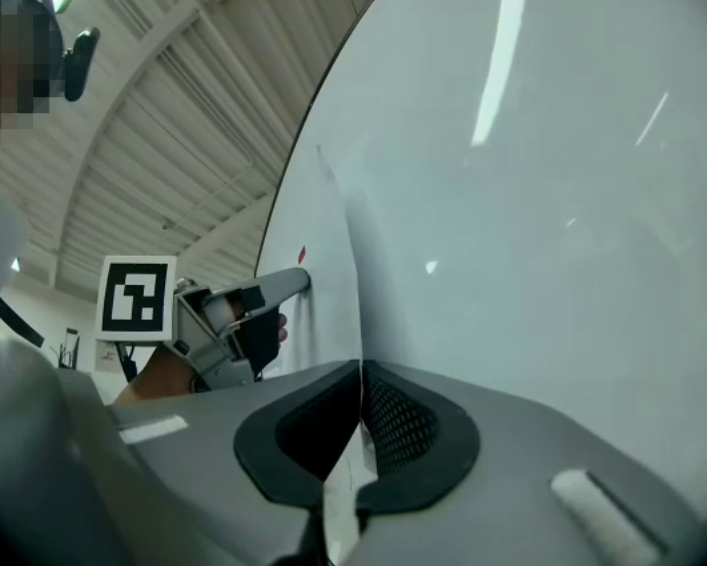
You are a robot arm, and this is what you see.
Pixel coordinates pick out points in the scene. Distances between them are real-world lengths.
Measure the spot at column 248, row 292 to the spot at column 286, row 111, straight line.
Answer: 1777 millimeters
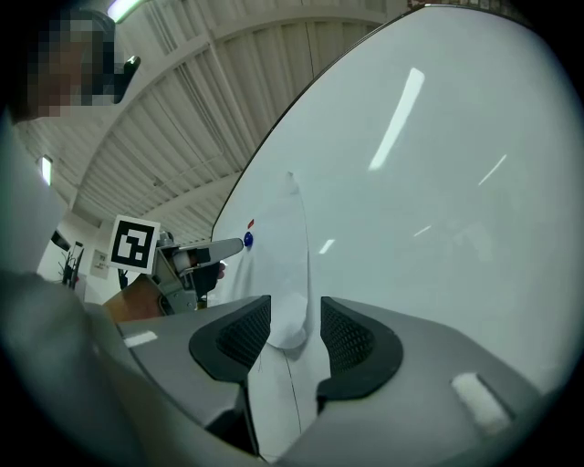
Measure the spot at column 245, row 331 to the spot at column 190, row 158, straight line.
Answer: 2278 millimeters
